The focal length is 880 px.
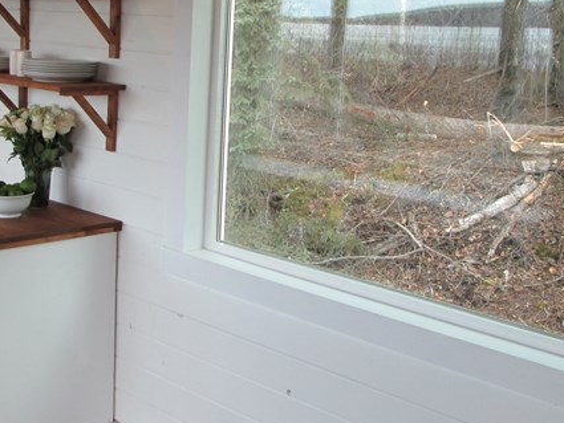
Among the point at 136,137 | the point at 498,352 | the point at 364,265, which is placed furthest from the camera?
the point at 136,137

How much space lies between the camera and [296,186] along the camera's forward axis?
2.82 m

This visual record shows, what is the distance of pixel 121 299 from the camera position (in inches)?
129

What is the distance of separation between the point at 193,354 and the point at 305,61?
107 cm

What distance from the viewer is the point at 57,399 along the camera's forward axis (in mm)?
3169

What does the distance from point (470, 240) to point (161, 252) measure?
1.16m

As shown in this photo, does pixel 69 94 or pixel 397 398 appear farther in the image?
pixel 69 94

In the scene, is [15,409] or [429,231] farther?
[15,409]

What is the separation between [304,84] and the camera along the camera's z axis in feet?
9.05

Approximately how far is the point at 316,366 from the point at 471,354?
539mm

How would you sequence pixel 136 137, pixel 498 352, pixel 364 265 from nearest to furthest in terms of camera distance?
pixel 498 352 < pixel 364 265 < pixel 136 137

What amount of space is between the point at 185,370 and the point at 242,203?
0.61 metres

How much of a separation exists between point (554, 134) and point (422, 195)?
0.43 meters

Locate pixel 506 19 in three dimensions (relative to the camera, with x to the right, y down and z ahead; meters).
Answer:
(0.57, -0.49, 2.24)

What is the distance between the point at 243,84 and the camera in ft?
9.60

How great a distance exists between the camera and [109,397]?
11.0 feet

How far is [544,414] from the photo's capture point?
2.15 m

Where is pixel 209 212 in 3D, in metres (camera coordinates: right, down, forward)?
(-0.25, 0.00, 3.03)

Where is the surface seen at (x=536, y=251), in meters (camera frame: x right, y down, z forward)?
(0.64, 0.10, 2.26)

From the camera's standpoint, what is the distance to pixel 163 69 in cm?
300

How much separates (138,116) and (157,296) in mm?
647

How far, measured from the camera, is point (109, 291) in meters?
3.26
